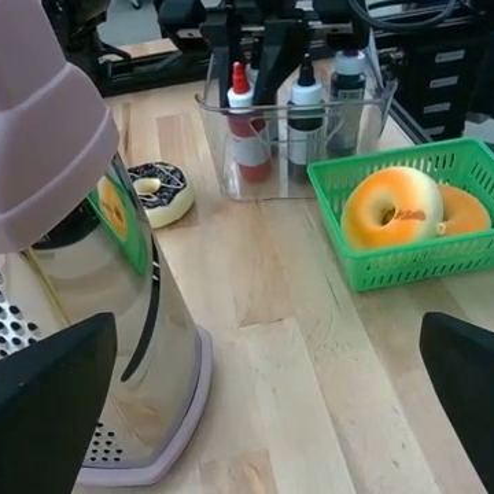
<question>How far must the jaws travel forward to reach the level of the green basket at pixel <432, 206> in cm?</question>
<answer>21.2</answer>
<question>State whether the green basket at pixel <432, 206> appears left or right of the gripper.</question>
<answer>right</answer>
